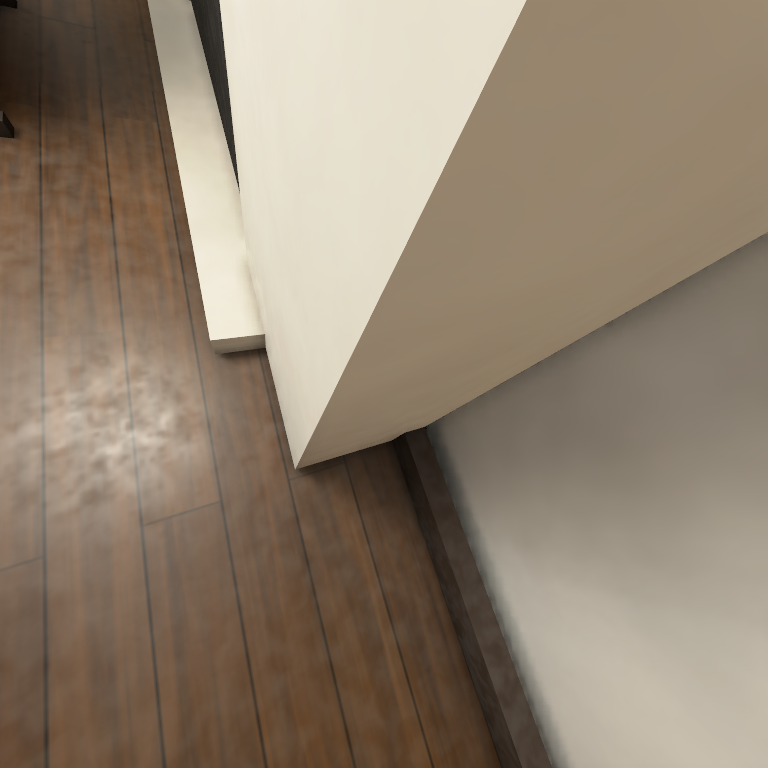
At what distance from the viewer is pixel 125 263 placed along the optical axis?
2.519ft

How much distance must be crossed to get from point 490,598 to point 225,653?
57.2 cm

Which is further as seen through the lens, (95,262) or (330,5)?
(95,262)

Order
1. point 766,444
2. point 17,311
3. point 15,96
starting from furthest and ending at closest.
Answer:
point 15,96 → point 17,311 → point 766,444

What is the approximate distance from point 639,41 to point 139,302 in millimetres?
951

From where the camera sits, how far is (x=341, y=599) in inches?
25.48

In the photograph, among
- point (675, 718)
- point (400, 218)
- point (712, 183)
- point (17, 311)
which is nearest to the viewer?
point (400, 218)

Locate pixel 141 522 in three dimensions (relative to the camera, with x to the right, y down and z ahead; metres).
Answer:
(-0.474, 0.271, 0.589)

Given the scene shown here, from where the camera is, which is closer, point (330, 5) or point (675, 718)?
point (330, 5)

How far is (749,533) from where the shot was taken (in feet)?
0.996

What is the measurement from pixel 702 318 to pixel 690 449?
14.2 centimetres

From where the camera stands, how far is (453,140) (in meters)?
0.084

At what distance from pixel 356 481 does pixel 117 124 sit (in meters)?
1.284

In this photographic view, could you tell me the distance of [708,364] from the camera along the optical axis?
30.7cm

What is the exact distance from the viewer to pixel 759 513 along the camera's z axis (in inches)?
11.61

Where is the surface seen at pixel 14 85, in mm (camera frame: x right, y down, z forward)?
(-1049, -847, 856)

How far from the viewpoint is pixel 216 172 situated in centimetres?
88.2

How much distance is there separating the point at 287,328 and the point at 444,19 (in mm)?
364

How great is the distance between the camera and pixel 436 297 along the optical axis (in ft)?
0.526

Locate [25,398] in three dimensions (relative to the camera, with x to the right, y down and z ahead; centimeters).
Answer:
(-71.8, 2.9, 60.3)

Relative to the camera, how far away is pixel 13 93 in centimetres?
84.5

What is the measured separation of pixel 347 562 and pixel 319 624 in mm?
121

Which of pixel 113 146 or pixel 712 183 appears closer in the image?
pixel 712 183
